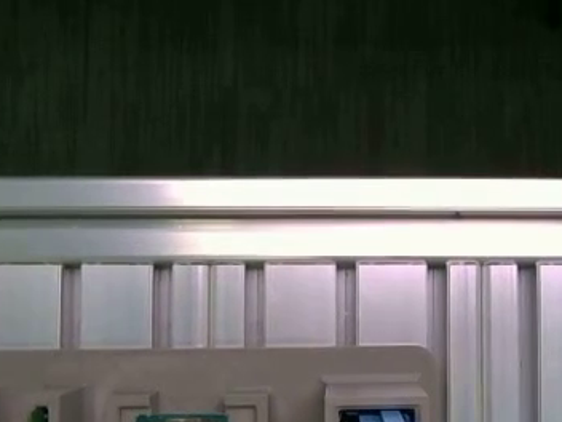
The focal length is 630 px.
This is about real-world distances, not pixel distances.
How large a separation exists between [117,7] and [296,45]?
319mm

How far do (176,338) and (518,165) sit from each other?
92.9cm

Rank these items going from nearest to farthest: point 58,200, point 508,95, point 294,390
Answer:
point 294,390, point 58,200, point 508,95

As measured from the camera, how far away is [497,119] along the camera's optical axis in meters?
1.084

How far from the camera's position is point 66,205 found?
0.286 meters

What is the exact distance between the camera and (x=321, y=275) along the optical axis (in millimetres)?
272

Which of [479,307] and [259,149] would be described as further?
[259,149]

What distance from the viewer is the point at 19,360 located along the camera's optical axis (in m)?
0.272

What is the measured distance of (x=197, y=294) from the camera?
276 millimetres

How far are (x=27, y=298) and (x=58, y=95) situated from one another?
3.105 ft

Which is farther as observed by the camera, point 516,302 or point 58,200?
point 58,200

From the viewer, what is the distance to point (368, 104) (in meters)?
1.106

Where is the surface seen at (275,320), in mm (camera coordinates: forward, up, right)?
(271, -47, -2)

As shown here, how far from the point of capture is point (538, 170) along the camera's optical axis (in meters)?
1.068

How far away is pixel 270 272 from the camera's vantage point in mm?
274

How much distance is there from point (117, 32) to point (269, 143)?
1.076 feet

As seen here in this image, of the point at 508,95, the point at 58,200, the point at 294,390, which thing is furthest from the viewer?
the point at 508,95

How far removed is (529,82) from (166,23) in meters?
0.643

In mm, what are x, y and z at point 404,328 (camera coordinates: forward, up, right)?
(265, -51, 53)

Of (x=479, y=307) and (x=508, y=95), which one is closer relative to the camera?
(x=479, y=307)

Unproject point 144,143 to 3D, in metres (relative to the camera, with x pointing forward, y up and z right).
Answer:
(1.133, 0.114, -0.231)

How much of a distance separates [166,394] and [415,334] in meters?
0.107

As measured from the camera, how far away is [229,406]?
0.827ft
